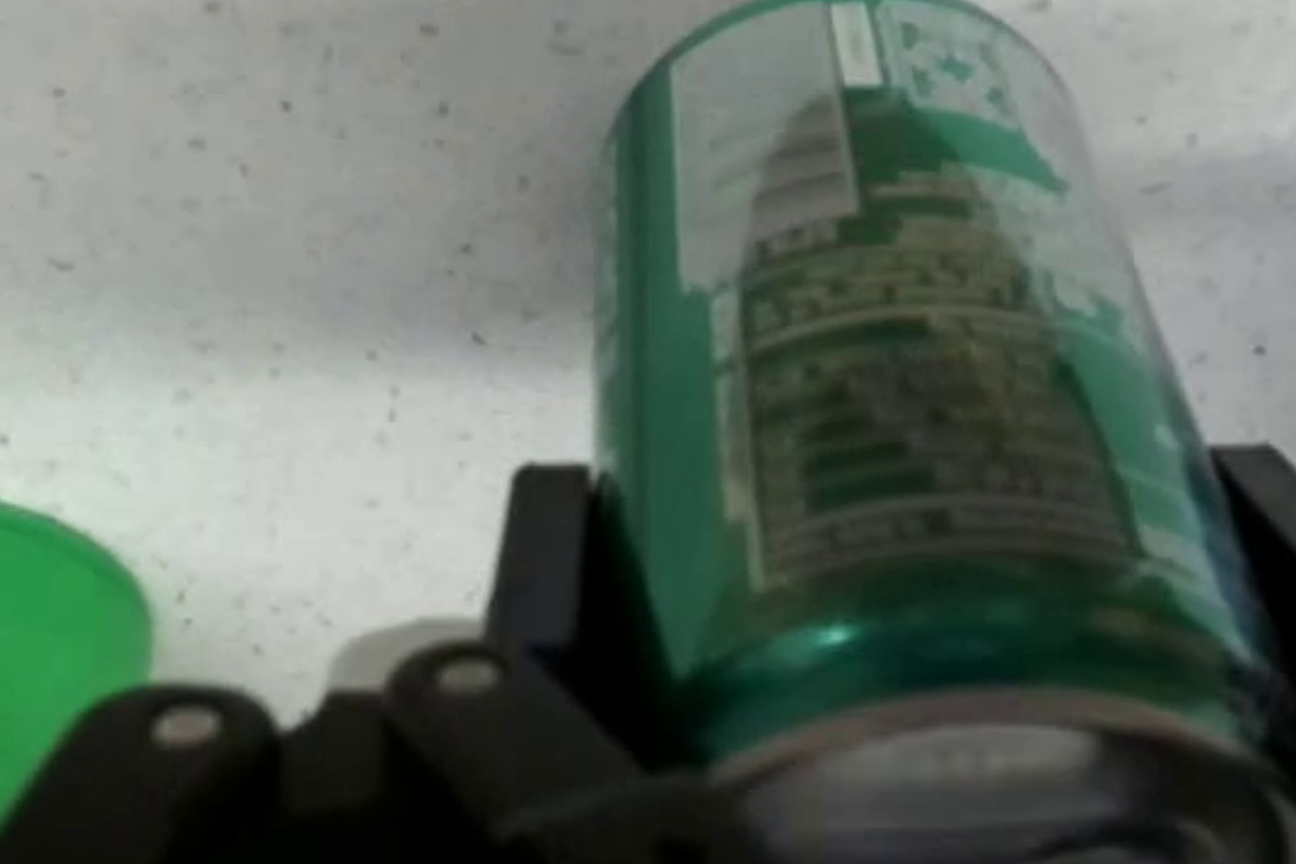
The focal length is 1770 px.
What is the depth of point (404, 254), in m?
0.244
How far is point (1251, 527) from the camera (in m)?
0.154
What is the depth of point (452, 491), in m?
0.277
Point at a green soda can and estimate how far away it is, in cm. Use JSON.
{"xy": [903, 459], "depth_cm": 12.9}
